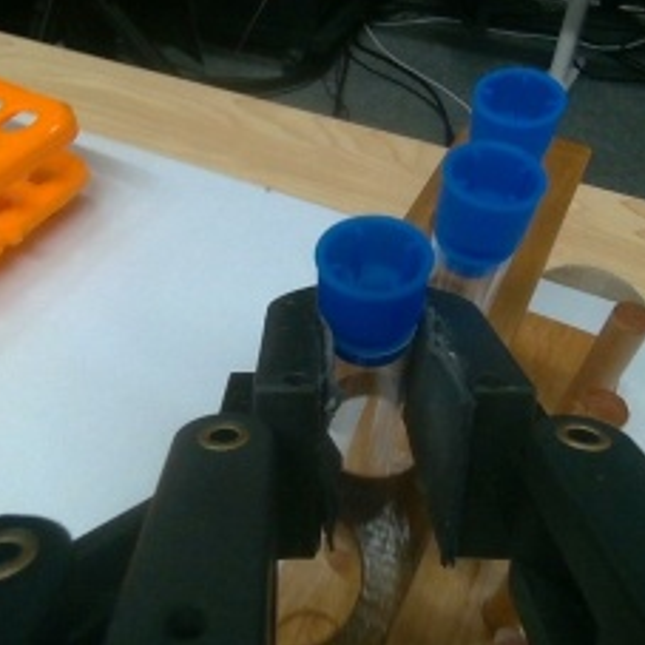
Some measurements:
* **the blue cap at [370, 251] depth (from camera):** 7.5 cm
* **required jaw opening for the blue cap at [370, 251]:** 1.2 cm
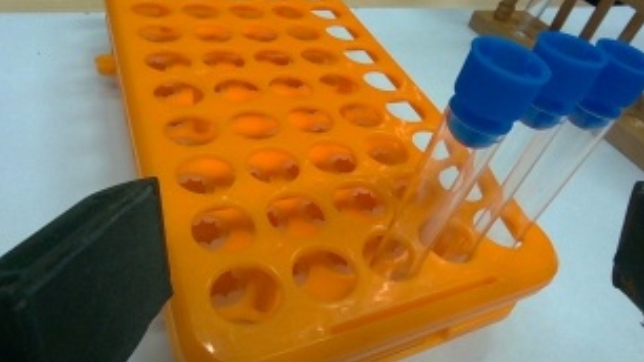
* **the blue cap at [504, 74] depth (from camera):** 8.5 cm
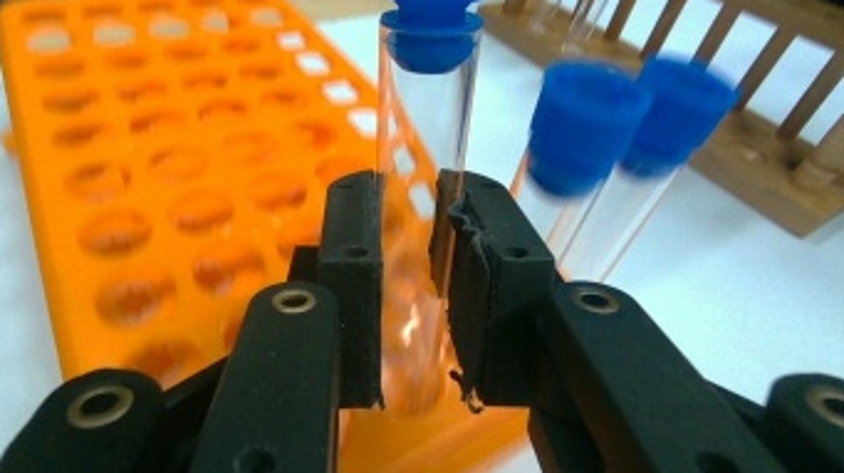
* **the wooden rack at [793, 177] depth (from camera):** 26.0 cm
